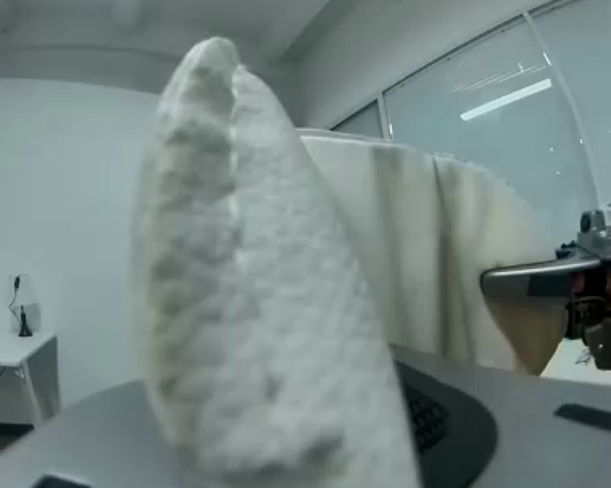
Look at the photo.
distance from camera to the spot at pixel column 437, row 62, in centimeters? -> 126.6 centimeters
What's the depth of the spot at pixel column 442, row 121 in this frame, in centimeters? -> 130.5 centimeters
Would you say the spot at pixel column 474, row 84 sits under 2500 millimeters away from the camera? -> yes
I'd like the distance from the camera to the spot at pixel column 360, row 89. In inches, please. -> 74.3 inches
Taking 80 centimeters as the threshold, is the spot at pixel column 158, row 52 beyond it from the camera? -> yes
